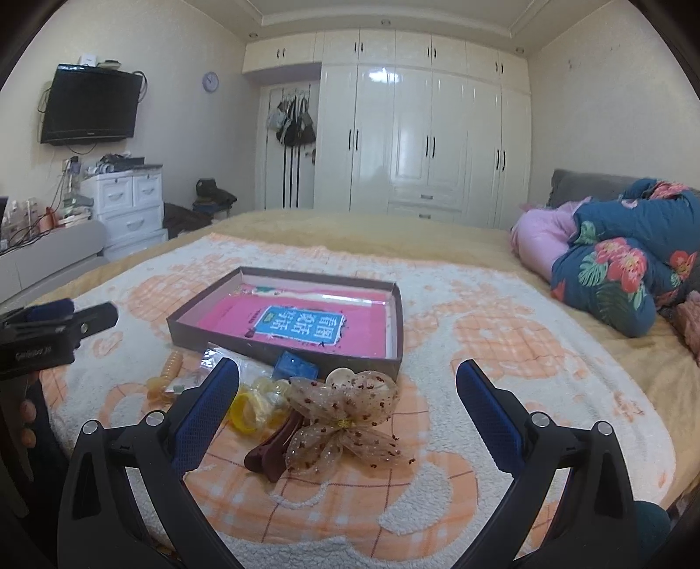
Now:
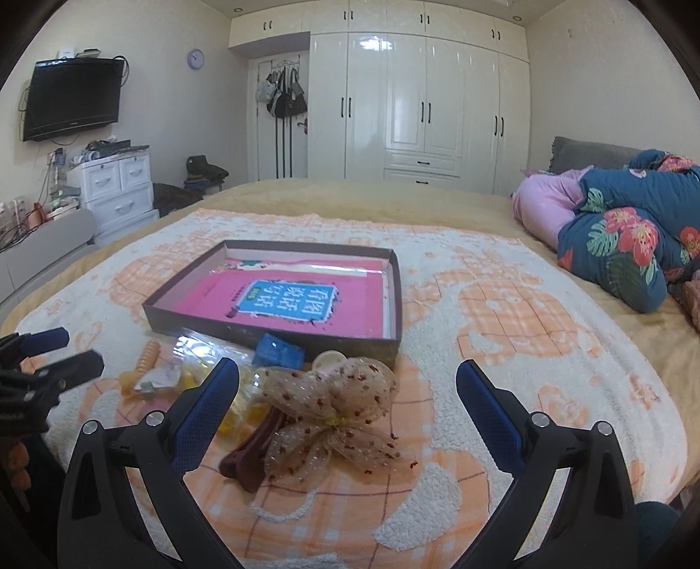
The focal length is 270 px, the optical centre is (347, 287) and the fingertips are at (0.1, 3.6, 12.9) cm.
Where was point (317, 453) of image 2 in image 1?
[331, 449]
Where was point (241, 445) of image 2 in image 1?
[265, 442]
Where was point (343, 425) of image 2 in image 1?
[352, 427]
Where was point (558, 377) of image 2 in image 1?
[544, 396]
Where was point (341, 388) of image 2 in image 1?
[352, 395]
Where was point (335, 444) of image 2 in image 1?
[346, 442]
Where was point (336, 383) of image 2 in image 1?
[348, 391]
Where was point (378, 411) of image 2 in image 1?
[383, 415]
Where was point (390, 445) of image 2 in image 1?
[392, 445]
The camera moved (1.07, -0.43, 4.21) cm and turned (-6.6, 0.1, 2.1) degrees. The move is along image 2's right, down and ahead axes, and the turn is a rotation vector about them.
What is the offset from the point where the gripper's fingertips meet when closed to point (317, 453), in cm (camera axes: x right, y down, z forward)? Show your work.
In image 1: (331, 449)
Lens distortion: large, but it mostly cancels out here
Without the rotation = (331, 449) rotated by (6.6, -0.1, -2.1) degrees = (337, 410)
Parallax in y = 410 - 453 = -43 px
Pixels from centre = 410 - 287 = 123 px
Depth = (focal length × move down - pixels from centre × move ahead) / parallax = (270 × (-0.43) - 123 × 4.21) / (-43) = (-116.1 - 517.83) / (-43) = -633.93 / (-43) = 14.7 cm
Right of the camera ≈ -1.9 cm
Down from the camera ≈ 10.5 cm
Offset = (right, down, depth) - fingertips = (-1.9, 10.5, 14.7) - (0.1, 3.6, 12.9) = (-2.0, 6.9, 1.8) cm
Between the fingers? no
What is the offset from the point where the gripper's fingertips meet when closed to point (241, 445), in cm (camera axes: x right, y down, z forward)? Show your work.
In image 1: (265, 442)
Lens distortion: too large to triangulate
Estimated depth ≈ 14.4 cm
Right of the camera ≈ -6.9 cm
Down from the camera ≈ 10.3 cm
Offset = (right, down, depth) - fingertips = (-6.9, 10.3, 14.4) - (0.1, 3.6, 12.9) = (-7.0, 6.7, 1.5) cm
Between the fingers? no
